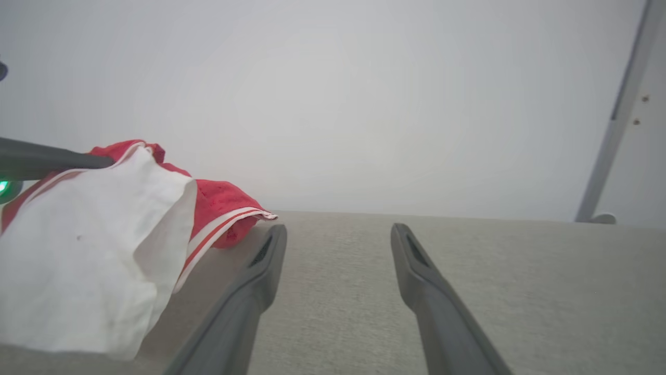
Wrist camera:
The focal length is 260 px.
Input: Of the spot at pixel (430, 317) and the spot at pixel (364, 120), which is a longer way from the camera?
Output: the spot at pixel (364, 120)
Input: Estimate the distance from the camera to the pale wall @ (333, 104). Roughly is fine.
Output: 0.45 m
Input: Of the spot at pixel (251, 278) and the spot at pixel (166, 189), which is a longer way from the camera?
Output: the spot at pixel (166, 189)
Input: What distance is the spot at pixel (332, 111) from the camera at? Roughly is fine.
Output: 0.46 m
Input: i need the depth for the spot at pixel (540, 265)
Roughly is fine.
Output: 0.24 m
Input: From this vantage point, how far off is the spot at pixel (454, 25)? Roughly is fine.
Output: 0.37 m
Input: How far is the pale wall @ (333, 104) from the spot at pixel (454, 25)? Roughly is fine.
Output: 0.22 m
